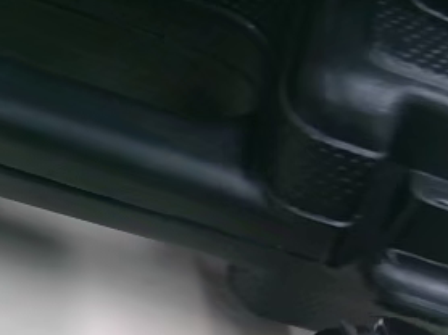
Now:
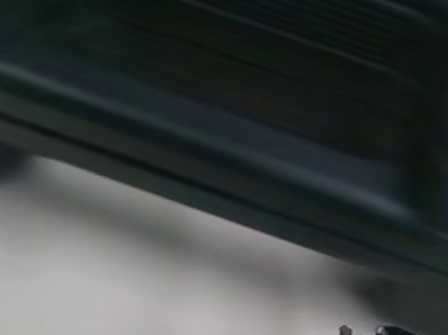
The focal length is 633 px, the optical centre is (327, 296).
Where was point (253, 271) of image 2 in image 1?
[55, 258]
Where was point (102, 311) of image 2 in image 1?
out of view
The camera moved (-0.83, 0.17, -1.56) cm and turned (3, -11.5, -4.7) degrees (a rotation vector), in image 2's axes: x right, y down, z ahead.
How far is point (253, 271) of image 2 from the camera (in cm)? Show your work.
Match in image 1: (55, 258)
Lens distortion: small
Corrected for the turn = (55, 258) rotated by (-3, 11.5, 4.7) degrees = (198, 277)
Parallax in x = 198 − 253 = -55 px
Pixels from centre = 198 − 327 = -129 px
Depth = (focal length × move right − pixels from centre × move ahead) / parallax = (633 × (-0.83) − (-129) × (-1.56)) / (-55) = (-525.39 − 201.24) / (-55) = -726.63 / (-55) = 13.2 cm
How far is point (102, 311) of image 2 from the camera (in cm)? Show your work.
Match in image 1: out of view, so can't triangulate
Depth by eye ≈ 12.0 cm
